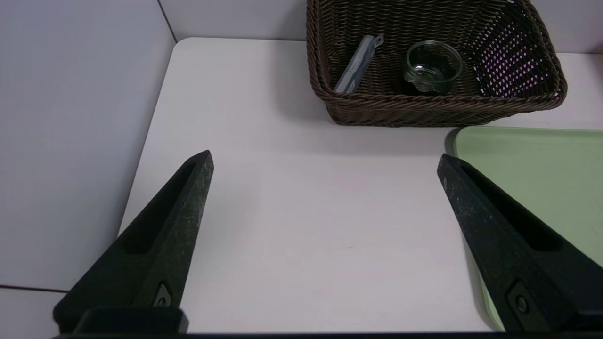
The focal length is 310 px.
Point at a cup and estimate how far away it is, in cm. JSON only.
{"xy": [434, 61], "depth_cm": 44.3}
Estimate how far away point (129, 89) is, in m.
0.39
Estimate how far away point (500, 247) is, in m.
0.09
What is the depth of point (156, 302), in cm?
7.3
